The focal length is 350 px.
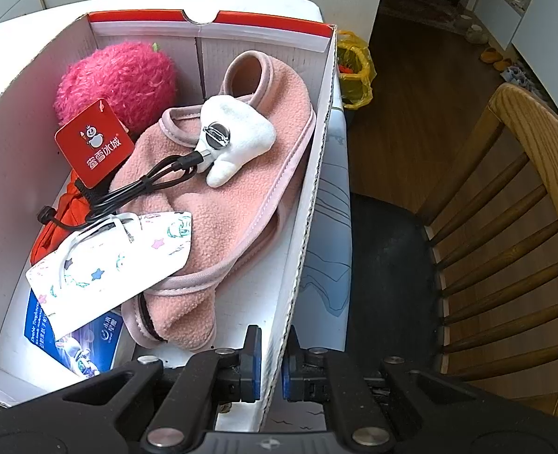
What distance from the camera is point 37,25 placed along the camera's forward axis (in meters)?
0.42

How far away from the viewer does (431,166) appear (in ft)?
4.22

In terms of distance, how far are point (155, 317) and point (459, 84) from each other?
2003 millimetres

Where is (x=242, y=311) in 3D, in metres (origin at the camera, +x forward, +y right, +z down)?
(0.215, -0.023, 0.053)

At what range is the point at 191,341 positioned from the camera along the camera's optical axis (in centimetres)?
17.3

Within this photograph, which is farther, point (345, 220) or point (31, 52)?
point (31, 52)

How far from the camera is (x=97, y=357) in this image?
163 millimetres

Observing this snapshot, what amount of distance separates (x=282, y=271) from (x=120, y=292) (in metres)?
0.11

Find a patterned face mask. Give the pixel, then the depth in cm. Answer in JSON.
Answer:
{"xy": [114, 266], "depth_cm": 17.0}

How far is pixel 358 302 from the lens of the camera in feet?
1.88

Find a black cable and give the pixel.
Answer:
(146,182)

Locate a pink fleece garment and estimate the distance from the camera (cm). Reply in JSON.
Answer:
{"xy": [225, 201], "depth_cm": 21.3}

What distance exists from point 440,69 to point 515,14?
84.4 cm

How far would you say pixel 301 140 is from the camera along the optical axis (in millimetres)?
229

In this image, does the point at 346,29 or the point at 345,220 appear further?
the point at 346,29

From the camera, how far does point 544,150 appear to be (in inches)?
13.70

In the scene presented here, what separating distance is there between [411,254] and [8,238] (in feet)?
2.02

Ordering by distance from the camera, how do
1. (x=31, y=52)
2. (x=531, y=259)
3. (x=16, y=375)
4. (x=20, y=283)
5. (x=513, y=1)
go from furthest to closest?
(x=513, y=1)
(x=531, y=259)
(x=31, y=52)
(x=20, y=283)
(x=16, y=375)

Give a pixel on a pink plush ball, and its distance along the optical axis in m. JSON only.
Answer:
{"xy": [118, 78], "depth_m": 0.200}

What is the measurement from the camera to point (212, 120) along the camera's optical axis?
20.9 cm

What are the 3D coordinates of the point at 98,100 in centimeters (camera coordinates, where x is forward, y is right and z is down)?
(18.8, -11.2, -8.1)
